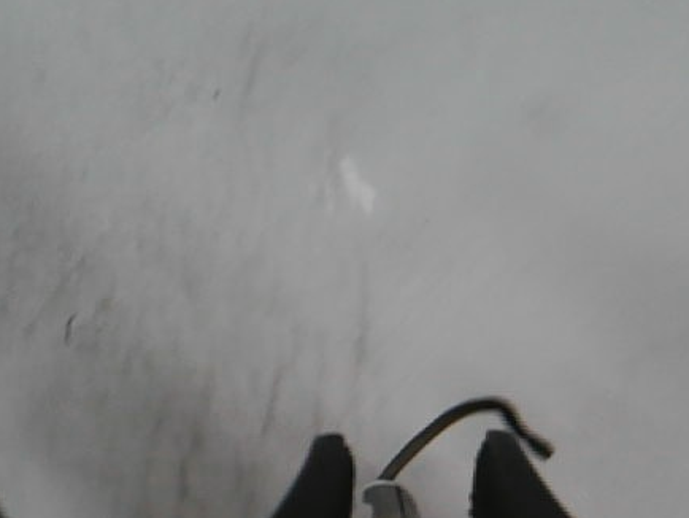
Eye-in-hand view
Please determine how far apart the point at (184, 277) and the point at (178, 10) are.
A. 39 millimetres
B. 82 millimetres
B

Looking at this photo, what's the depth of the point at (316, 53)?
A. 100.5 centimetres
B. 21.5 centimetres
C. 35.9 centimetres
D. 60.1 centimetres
B

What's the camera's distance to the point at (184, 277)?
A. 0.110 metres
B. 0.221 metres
B

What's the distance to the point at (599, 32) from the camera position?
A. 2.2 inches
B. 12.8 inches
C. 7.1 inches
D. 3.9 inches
C

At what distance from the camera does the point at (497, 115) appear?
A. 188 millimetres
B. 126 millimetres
A

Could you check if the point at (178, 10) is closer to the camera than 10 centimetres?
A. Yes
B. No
B

